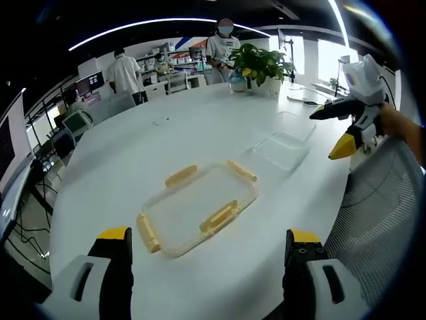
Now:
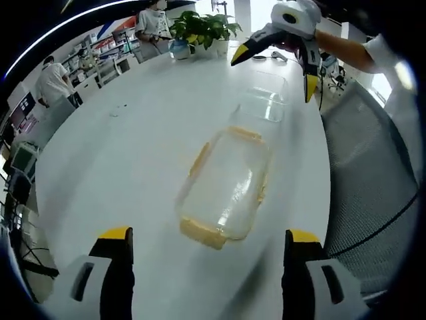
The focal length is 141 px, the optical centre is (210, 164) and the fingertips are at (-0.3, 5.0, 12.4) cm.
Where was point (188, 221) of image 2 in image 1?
[142, 216]
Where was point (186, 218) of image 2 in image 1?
[143, 215]
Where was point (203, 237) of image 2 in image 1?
[145, 236]
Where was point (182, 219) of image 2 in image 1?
[140, 214]
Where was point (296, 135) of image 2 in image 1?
[301, 187]
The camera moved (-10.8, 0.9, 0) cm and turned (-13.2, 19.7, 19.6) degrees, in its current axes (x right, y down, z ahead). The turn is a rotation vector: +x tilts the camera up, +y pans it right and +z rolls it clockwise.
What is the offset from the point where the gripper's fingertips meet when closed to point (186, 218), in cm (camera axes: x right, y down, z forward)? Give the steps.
Same point in image 1: (143, 215)
Lens distortion: too large to triangulate
Depth by eye: about 16.5 cm
Right of the camera: about -3.0 cm
Down from the camera: about 6.6 cm
From the fingertips = (right, down, depth) - fingertips = (-3.0, 6.6, 16.5) - (-0.3, 5.0, 12.4) = (-2.7, 1.6, 4.1) cm
Between the fingers? no
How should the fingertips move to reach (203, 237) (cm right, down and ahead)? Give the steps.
Same point in image 1: (145, 236)
Lens distortion: too large to triangulate
Depth by eye: about 15.7 cm
Right of the camera: about -0.9 cm
Down from the camera: about 8.8 cm
From the fingertips = (right, down, depth) - fingertips = (-0.9, 8.8, 15.7) - (-0.3, 5.0, 12.4) = (-0.6, 3.8, 3.3) cm
Between the fingers? no
